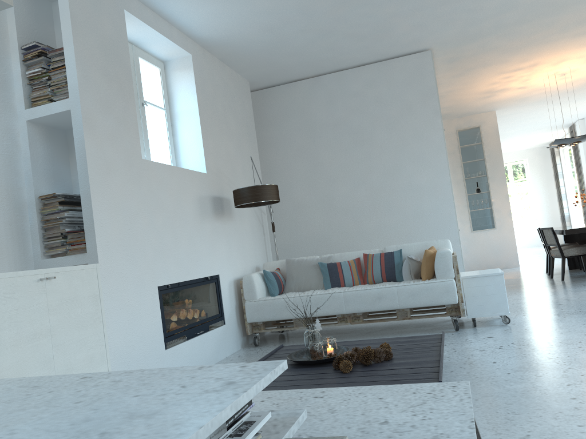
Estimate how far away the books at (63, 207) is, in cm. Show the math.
Edges: (42, 207), (81, 207)
Physical size ≈ 28.3 cm
Size in the image = 81 − 42 = 39 px
Focal length ≈ 510 px
Depth = focal length × physical size / size in the image = 510 × 28.3 / 39 = 370.1 cm
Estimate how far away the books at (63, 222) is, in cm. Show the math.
Edges: (44, 223), (83, 223)
Physical size ≈ 27.8 cm
Size in the image = 83 − 44 = 39 px
Depth = focal length × physical size / size in the image = 510 × 27.8 / 39 = 363.5 cm
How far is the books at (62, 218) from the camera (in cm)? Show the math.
Edges: (42, 219), (82, 218)
Physical size ≈ 29.3 cm
Size in the image = √((82 − 42)² + (219 − 218)²) = 40 px
Depth = focal length × physical size / size in the image = 510 × 29.3 / 40 = 373.6 cm
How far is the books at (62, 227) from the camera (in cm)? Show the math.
Edges: (42, 227), (83, 228)
Physical size ≈ 29.6 cm
Size in the image = √((83 − 42)² + (228 − 227)²) = 41 px
Depth = focal length × physical size / size in the image = 510 × 29.6 / 41 = 368.2 cm
